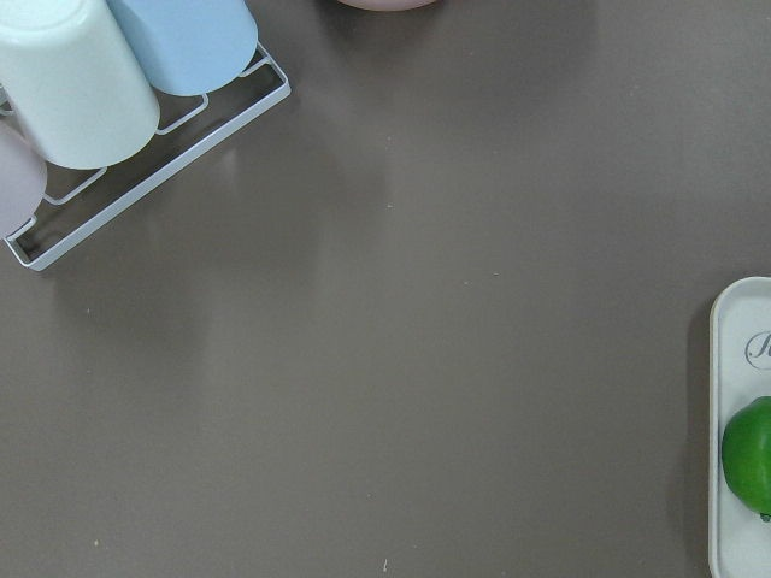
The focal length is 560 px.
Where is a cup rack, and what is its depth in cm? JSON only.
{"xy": [81, 199], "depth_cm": 40.3}
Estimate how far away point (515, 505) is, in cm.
36.8
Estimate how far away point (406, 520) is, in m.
0.366
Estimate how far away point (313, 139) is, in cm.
41.6
